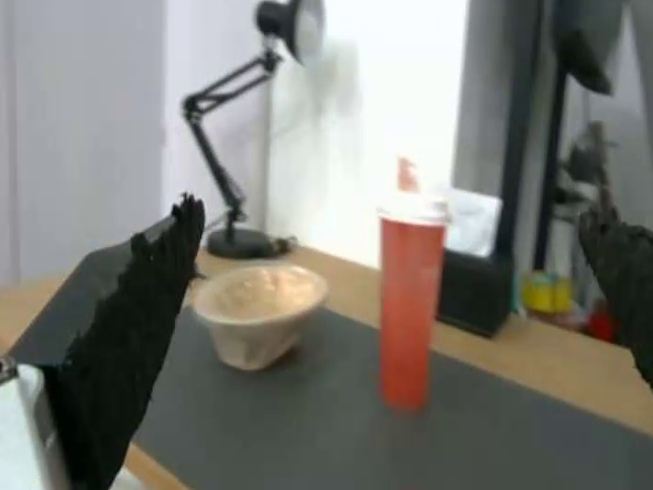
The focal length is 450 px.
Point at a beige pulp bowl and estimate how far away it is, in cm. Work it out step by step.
Location: (252, 299)
Edge pixels: (244, 267), (288, 349)
Size in the image = √((288 − 244)² + (349 − 267)²) = 93 px
True size ≈ 13.5 cm
Depth = focal length × true size ÷ size in the image = 450 × 13.5 ÷ 93 = 65.3 cm
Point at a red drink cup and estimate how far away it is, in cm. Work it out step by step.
Location: (414, 224)
Edge pixels: (382, 302), (436, 302)
Size in the image = 436 − 382 = 54 px
True size ≈ 6.4 cm
Depth = focal length × true size ÷ size in the image = 450 × 6.4 ÷ 54 = 53.3 cm
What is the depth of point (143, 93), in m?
1.337
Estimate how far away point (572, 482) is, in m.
0.451
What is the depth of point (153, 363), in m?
0.096
